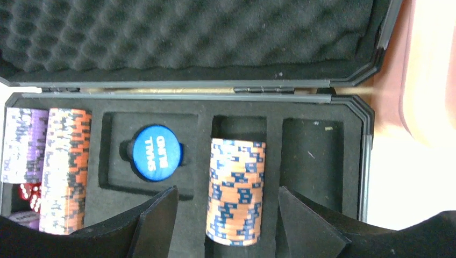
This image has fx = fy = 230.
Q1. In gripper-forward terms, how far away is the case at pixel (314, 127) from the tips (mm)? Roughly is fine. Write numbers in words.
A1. forty-nine millimetres

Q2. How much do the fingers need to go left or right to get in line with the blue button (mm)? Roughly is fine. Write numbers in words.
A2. sixty-three millimetres left

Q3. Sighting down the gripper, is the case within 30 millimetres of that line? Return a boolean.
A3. false

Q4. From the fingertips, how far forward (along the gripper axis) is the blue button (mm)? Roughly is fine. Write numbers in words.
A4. sixty millimetres

